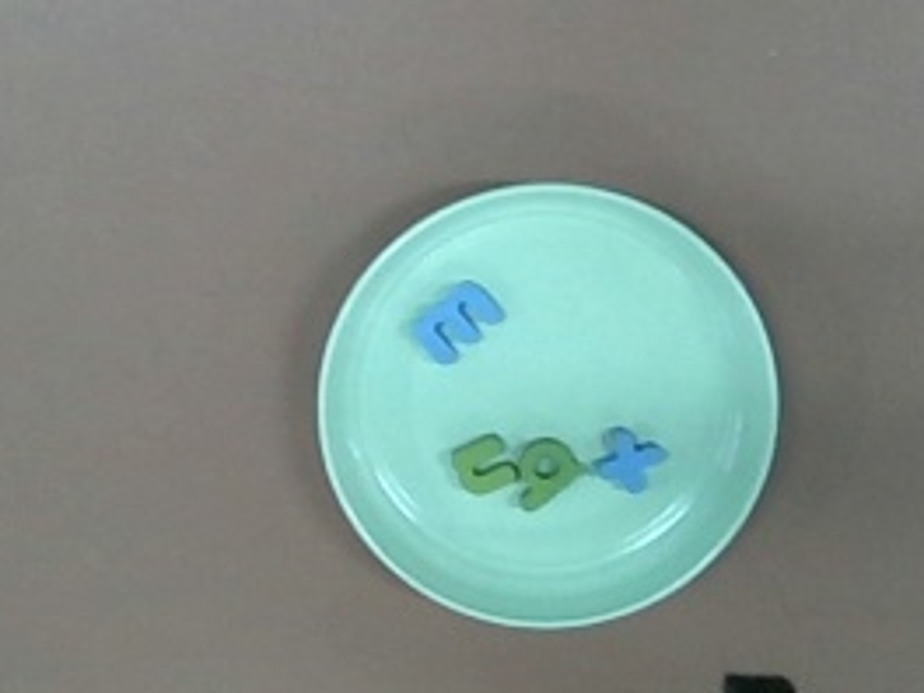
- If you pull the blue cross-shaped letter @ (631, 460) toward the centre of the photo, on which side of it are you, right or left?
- Left
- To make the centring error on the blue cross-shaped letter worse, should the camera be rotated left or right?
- Left
